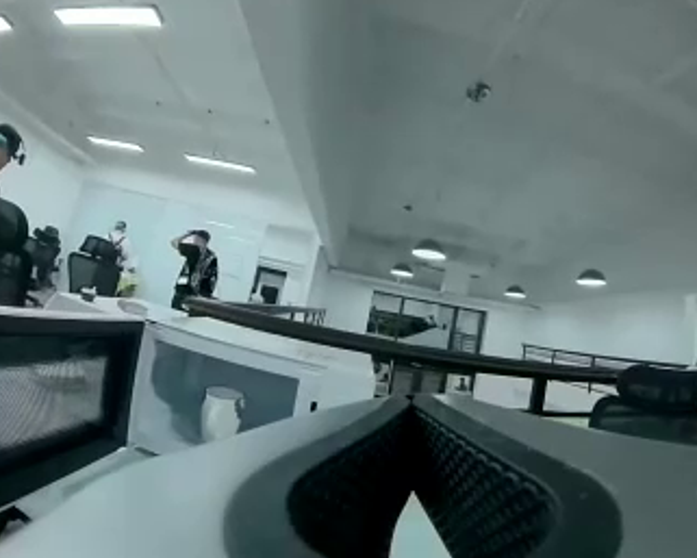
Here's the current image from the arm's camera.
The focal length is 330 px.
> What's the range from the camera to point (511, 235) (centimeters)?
about 517.6 cm
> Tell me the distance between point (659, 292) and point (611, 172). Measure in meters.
about 3.251 m
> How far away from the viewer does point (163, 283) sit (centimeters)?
about 485.1 cm
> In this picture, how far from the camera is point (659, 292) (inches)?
about 177.6 in
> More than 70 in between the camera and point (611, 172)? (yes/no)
yes
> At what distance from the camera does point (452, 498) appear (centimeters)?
about 8.4 cm
